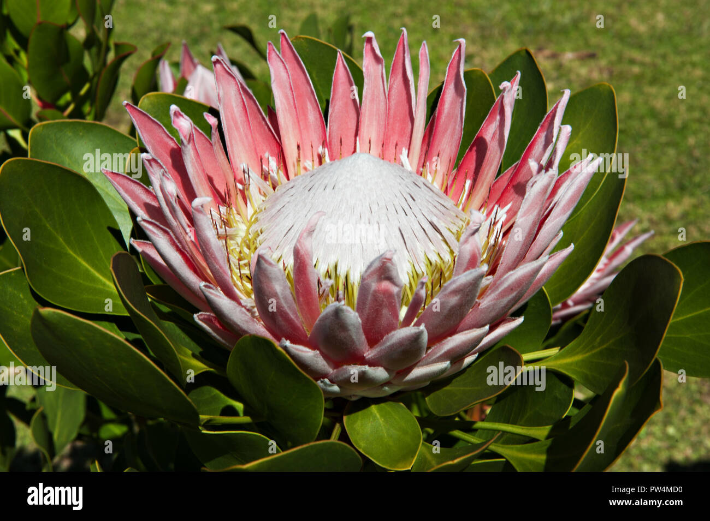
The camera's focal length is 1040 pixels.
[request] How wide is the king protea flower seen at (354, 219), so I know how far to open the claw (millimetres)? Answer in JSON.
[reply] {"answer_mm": 176}
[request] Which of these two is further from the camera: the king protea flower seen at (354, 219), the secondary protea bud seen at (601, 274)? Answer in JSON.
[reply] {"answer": "secondary protea bud"}
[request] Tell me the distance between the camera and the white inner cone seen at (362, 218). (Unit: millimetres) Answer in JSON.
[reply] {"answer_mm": 403}
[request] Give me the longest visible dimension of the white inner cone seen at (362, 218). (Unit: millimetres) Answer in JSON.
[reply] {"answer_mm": 81}
